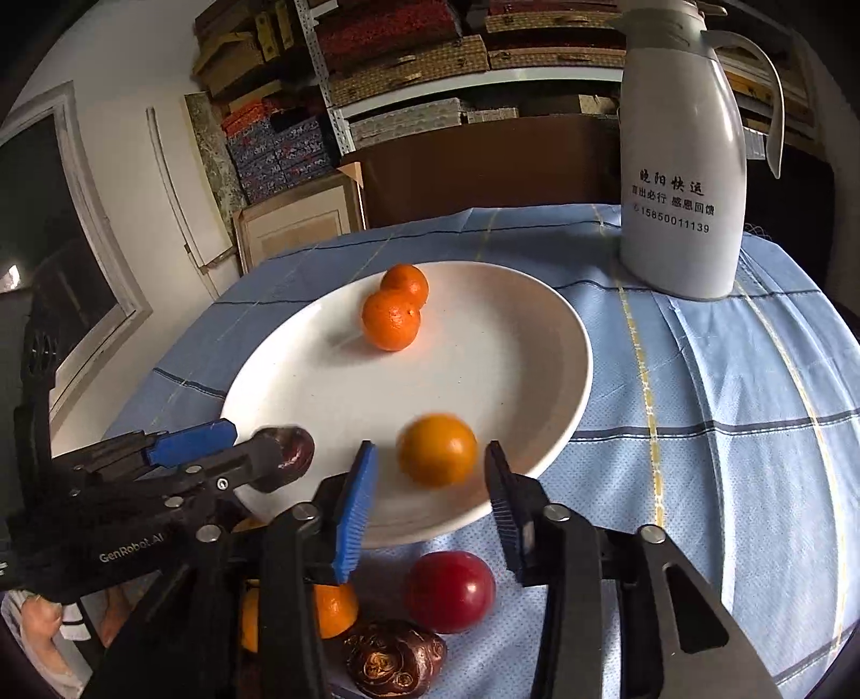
If you start at the tangerine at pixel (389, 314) and move toward the yellow fruit at pixel (437, 450) in the picture, do you go down or up?
(1) up (2) down
Answer: 2
Picture-wise, does getting the red fruit at pixel (449, 591) to the yellow fruit at pixel (437, 450) require moving it down or up?
(1) up (2) down
Answer: 1
If someone dragged the tangerine to the yellow fruit at pixel (437, 450), would that drag bring the object closer to the camera or farther from it?
(1) closer (2) farther
Answer: 1
Suppose the tangerine doesn't move. Would the red fruit at pixel (449, 591) have to travel farther from the camera or closer to the camera to reach it?
(1) farther (2) closer
Answer: 1
Considering the gripper fingers open to 3 inches, is the tangerine too wide to fit between them?
(1) Yes (2) No
Answer: 2
